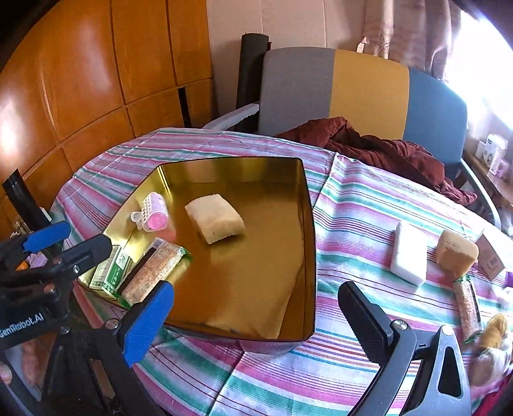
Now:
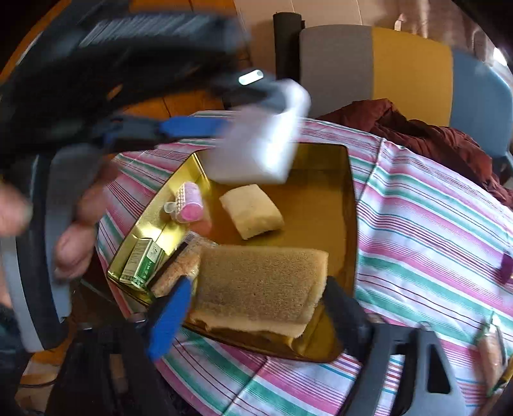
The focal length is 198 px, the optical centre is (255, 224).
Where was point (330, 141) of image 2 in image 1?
[286, 155]
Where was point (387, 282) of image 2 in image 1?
[346, 273]
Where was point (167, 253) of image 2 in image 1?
[134, 261]
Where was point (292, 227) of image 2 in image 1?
[253, 232]
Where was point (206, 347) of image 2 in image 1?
[180, 347]
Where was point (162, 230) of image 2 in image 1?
[128, 239]
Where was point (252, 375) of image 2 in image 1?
[231, 371]
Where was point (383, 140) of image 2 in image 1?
[336, 154]
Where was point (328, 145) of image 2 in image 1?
[285, 158]
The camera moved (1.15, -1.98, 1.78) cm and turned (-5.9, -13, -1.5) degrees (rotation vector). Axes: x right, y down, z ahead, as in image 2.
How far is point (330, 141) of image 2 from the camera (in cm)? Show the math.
Same point in image 1: (286, 155)
Lens distortion: too large to triangulate
Depth ~ 36.0 cm
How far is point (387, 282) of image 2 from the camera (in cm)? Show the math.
Same point in image 1: (346, 273)
Lens distortion: too large to triangulate
Depth ~ 17.2 cm
